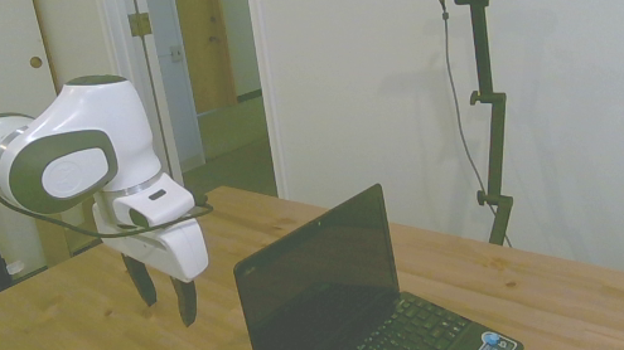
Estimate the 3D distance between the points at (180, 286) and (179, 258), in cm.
7.3
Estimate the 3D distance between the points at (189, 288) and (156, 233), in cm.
11.4
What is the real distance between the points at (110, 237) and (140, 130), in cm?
19.5
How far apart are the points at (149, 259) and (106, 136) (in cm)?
18.7
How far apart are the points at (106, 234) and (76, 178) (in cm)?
20.2
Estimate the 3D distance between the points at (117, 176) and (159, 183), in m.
0.06
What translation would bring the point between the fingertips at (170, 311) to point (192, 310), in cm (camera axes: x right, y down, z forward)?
3.8, -1.5, -3.7
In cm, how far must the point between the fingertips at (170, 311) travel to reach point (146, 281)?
5.6
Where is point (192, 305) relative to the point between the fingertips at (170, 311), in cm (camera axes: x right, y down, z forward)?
3.9, -2.3, -3.9
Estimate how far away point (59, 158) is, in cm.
50.6
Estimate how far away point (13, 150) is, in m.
0.51
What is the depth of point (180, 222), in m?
0.60
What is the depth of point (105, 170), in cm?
54.6
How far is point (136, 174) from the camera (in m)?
0.59
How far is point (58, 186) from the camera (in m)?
0.51
